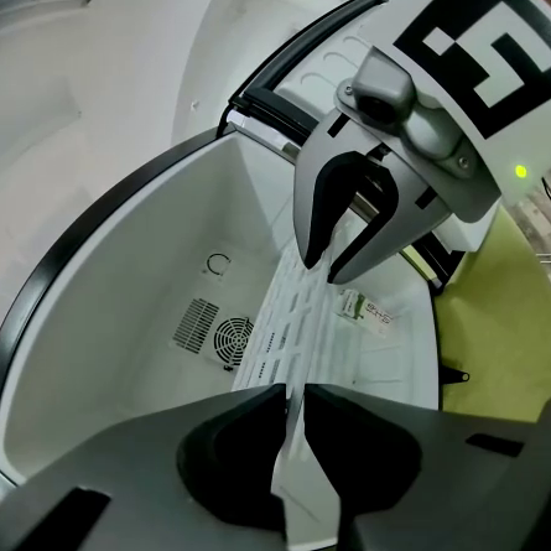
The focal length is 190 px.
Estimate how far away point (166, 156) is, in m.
0.129
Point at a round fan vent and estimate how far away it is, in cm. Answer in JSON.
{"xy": [232, 336], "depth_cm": 30.4}
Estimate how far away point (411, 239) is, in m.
0.100
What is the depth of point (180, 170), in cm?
13.5
